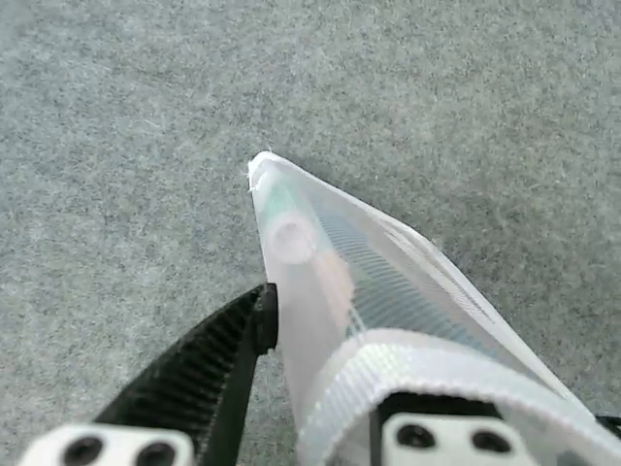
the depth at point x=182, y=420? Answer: 8.2 centimetres.
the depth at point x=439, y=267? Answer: 29.5 centimetres.
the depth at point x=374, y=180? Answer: 29.3 centimetres.
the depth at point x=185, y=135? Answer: 27.8 centimetres.
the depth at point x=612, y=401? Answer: 30.7 centimetres.
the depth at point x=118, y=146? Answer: 27.3 centimetres.
